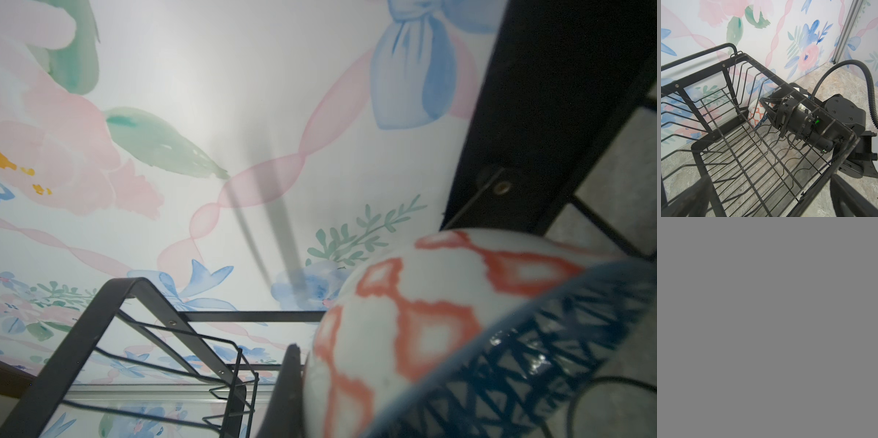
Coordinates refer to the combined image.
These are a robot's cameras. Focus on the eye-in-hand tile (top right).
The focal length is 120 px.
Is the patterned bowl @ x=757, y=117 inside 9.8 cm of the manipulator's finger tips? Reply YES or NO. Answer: NO
